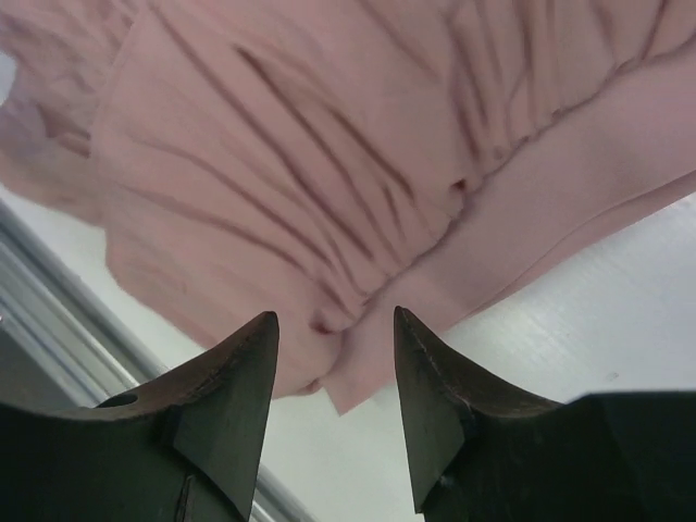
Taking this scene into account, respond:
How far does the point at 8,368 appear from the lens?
436 millimetres

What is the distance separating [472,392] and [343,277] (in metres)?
0.142

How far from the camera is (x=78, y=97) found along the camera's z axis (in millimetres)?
278

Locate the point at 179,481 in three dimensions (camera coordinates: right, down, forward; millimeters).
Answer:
(-26, 35, 64)

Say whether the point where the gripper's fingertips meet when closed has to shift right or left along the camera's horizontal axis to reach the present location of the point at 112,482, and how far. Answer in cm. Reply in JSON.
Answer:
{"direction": "left", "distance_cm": 2.4}

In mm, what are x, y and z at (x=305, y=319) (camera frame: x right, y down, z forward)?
(-23, 33, 224)

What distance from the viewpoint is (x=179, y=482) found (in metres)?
0.064

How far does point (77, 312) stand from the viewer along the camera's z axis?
358 mm

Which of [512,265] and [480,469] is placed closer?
[480,469]

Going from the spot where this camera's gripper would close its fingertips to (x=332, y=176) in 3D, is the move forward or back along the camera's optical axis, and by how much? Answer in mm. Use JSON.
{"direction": "forward", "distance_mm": 55}

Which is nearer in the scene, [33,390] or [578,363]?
[578,363]

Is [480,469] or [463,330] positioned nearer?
[480,469]

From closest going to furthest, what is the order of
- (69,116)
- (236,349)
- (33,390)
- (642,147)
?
(236,349) → (642,147) → (69,116) → (33,390)

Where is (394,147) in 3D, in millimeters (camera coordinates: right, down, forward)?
(20, -49, 191)

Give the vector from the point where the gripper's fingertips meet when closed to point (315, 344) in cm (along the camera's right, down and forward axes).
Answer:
(-1.2, 2.7, 8.0)

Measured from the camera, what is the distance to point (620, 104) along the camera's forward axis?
0.168 metres

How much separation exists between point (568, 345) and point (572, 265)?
0.128 feet

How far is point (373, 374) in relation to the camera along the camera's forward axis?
0.242 metres

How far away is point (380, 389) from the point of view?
249mm

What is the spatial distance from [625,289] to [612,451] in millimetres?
182

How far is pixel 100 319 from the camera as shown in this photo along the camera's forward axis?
0.347 m

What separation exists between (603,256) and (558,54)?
86 millimetres

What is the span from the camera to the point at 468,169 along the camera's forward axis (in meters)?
0.187

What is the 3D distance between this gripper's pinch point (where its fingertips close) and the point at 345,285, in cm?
6.8

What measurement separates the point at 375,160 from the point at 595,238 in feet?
0.333

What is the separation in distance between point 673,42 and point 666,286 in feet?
0.310

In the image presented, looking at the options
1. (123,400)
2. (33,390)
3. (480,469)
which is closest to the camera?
(480,469)
